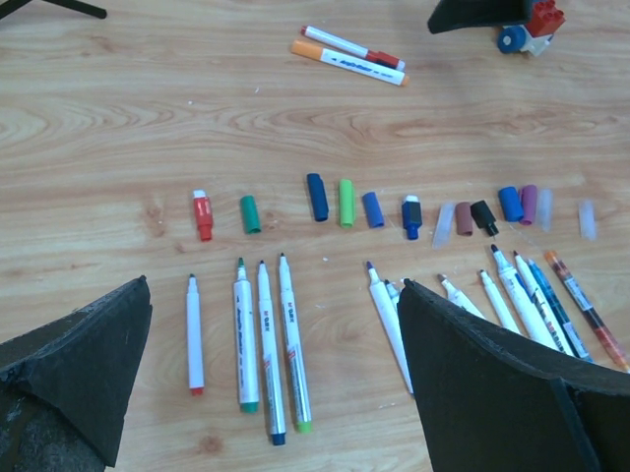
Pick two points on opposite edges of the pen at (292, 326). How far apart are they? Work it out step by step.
True size ≈ 13.0 cm
Edges: (283, 254), (305, 432)
Apparent size = √((305 - 283)² + (432 - 254)²) = 179 px
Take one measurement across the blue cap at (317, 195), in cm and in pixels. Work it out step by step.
True size ≈ 4.2 cm
Edges: (313, 173), (322, 221)
Apparent size = √((322 - 313)² + (221 - 173)²) = 49 px
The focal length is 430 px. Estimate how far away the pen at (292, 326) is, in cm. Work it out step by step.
Distance from the camera = focal length × true size / apparent size = 430 × 13.0 / 179 = 31.2 cm
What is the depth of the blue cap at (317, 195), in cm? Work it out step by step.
Distance from the camera = focal length × true size / apparent size = 430 × 4.2 / 49 = 36.9 cm
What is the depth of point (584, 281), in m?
0.39
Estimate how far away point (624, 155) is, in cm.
46.8
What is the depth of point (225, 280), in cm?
32.7
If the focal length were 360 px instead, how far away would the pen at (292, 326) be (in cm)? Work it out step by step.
Distance from the camera = focal length × true size / apparent size = 360 × 13.0 / 179 = 26.1 cm
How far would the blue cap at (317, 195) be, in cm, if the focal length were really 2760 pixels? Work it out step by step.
Distance from the camera = focal length × true size / apparent size = 2760 × 4.2 / 49 = 236.6 cm
